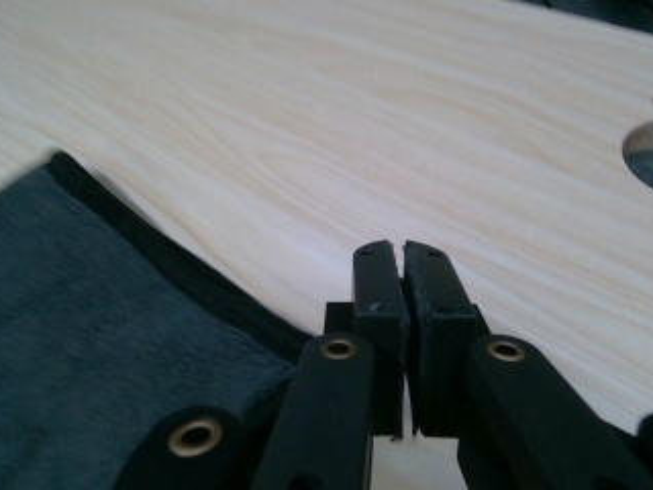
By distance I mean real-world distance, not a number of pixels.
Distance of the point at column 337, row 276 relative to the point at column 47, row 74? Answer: 24.3 centimetres
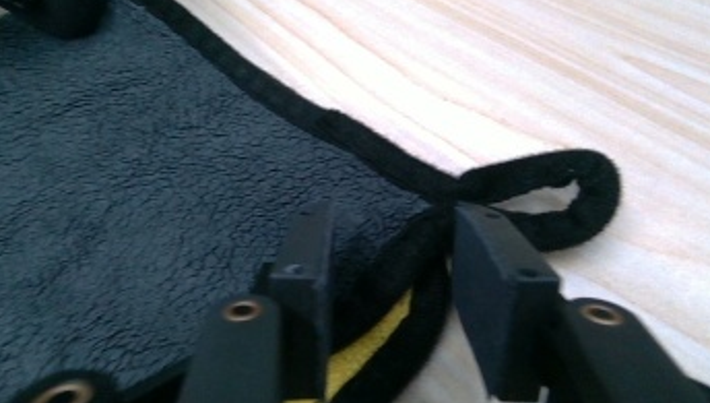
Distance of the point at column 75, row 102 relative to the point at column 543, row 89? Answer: 15.2 centimetres
